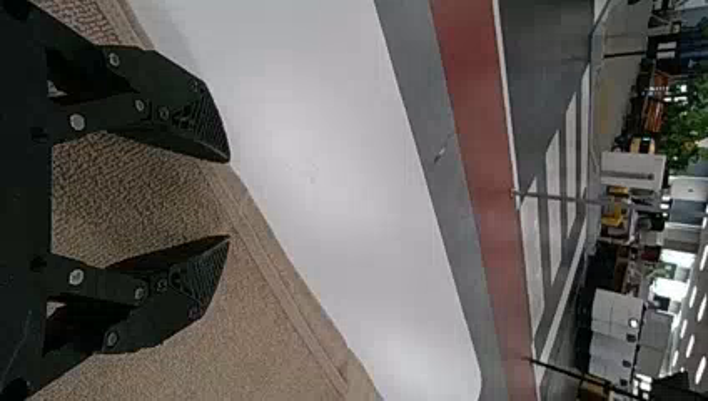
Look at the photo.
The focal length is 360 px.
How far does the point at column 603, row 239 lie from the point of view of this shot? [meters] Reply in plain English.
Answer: 7.62 meters.
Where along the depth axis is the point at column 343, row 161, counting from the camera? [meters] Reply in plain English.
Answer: 0.30 meters.
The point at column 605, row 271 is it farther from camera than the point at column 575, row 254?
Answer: Yes.
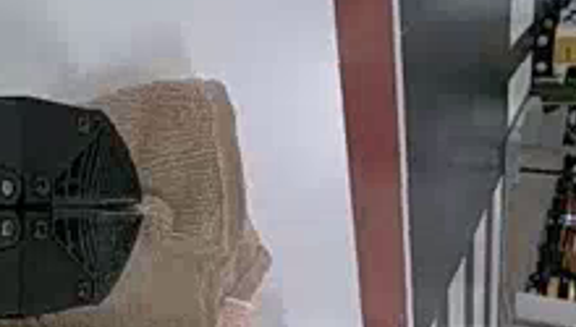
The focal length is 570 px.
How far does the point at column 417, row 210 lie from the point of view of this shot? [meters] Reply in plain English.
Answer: 3.47 meters.
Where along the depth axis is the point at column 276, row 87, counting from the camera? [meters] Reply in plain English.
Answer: 0.35 meters.
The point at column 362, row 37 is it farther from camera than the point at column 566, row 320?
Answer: No.
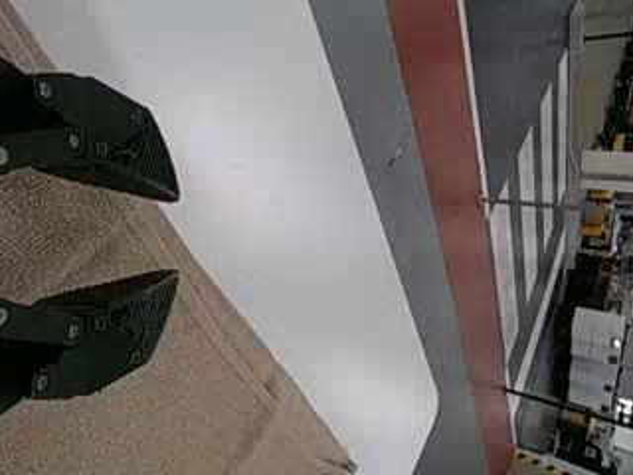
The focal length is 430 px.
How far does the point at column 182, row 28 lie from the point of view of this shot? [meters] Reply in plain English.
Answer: 0.26 meters.
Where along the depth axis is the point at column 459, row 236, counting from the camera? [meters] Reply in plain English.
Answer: 3.04 meters.
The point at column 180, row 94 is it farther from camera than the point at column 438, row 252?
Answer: No.
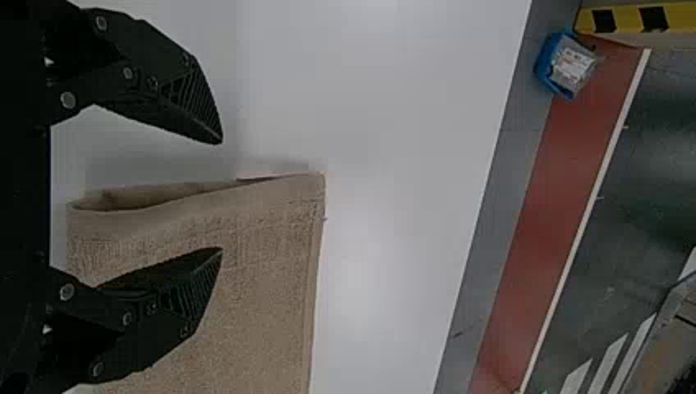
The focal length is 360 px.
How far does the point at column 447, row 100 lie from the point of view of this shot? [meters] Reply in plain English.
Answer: 0.33 meters.
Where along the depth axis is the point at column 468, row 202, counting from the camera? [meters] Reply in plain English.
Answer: 0.40 meters.
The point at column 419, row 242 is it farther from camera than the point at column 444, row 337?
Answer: No.
